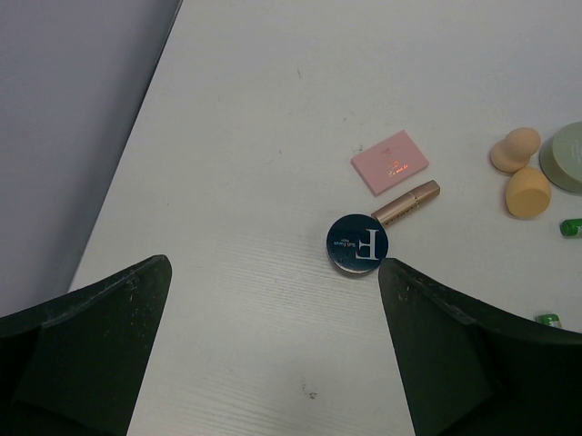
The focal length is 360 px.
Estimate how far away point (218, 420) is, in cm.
34.5
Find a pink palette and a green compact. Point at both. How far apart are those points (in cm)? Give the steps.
Pink palette: at (393, 159), depth: about 40.6 cm
Green compact: at (560, 154), depth: about 37.4 cm
Difference in the image plane: about 17.0 cm
Depth difference = 40.6 - 37.4 = 3.2 cm
Total distance = sqrt(difference in the image plane^2 + depth difference^2) = sqrt(17.0^2 + 3.2^2) = 17.3 cm
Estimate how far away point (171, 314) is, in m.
0.379
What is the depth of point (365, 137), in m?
0.425
